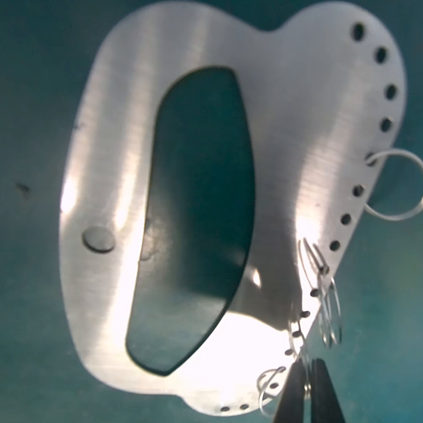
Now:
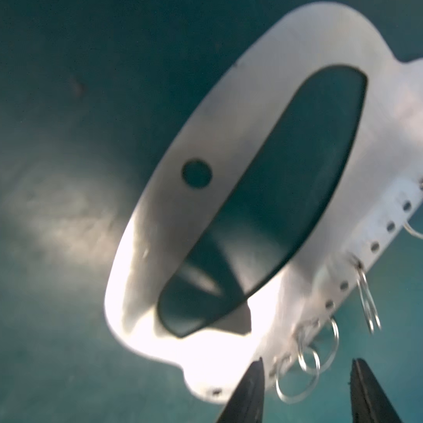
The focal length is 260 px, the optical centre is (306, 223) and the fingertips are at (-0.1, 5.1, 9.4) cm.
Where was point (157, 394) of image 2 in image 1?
[164, 420]
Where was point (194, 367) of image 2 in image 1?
[192, 394]
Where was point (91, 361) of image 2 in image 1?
[98, 401]
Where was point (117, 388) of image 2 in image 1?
[125, 418]
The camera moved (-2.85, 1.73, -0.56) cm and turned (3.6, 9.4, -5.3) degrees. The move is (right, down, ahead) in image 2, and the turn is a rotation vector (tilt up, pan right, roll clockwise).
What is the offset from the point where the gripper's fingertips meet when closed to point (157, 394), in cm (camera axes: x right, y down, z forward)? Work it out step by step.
In image 1: (164, 420)
Lens distortion: small
Corrected for the turn = (164, 420) rotated by (-3.6, -9.4, 5.3) degrees = (69, 455)
Shift in x = 69 − 157 = -88 px
Pixels from centre = 69 − 306 = -237 px
Depth = (focal length × move right − pixels from centre × move ahead) ÷ shift = (260 × (-2.85) − (-237) × (-0.56)) ÷ (-88) = (-741 − 132.72) ÷ (-88) = -873.72 ÷ (-88) = 9.9 cm
Right of the camera ≈ -5.7 cm
Down from the camera ≈ 6.1 cm
Offset = (right, down, depth) − fingertips = (-5.7, 6.1, 9.9) − (-0.1, 5.1, 9.4) = (-5.6, 1.0, 0.5) cm
Would closing now pinch that exact spot? no
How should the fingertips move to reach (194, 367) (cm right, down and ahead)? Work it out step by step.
In image 1: (192, 394)
Lens distortion: small
Corrected for the turn = (192, 394) rotated by (-3.6, -9.4, 5.3) degrees = (110, 422)
Shift in x = 110 − 194 = -84 px
Pixels from centre = 110 − 306 = -196 px
Depth = (focal length × move right − pixels from centre × move ahead) ÷ shift = (260 × (-2.85) − (-196) × (-0.56)) ÷ (-84) = (-741 − 109.76) ÷ (-84) = -850.76 ÷ (-84) = 10.1 cm
Right of the camera ≈ -4.3 cm
Down from the camera ≈ 5.2 cm
Offset = (right, down, depth) − fingertips = (-4.3, 5.2, 10.1) − (-0.1, 5.1, 9.4) = (-4.2, 0.1, 0.7) cm
Would closing now pinch that exact spot? maybe
